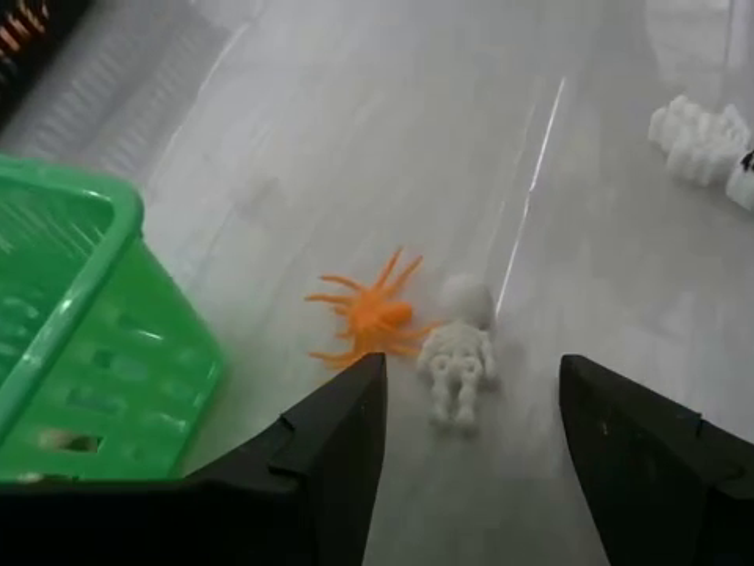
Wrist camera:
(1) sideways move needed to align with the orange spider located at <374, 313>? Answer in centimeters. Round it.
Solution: left by 2
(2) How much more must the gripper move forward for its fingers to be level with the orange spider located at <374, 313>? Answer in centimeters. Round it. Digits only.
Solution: 2
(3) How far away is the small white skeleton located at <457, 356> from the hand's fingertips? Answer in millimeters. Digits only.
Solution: 7
